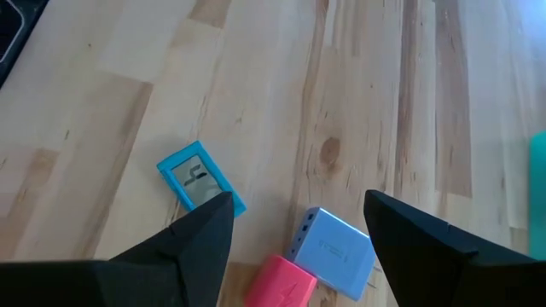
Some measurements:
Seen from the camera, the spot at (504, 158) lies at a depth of 29.3 centimeters.
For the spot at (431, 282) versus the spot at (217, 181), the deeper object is the spot at (217, 181).
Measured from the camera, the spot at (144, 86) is 21.8 centimeters away.
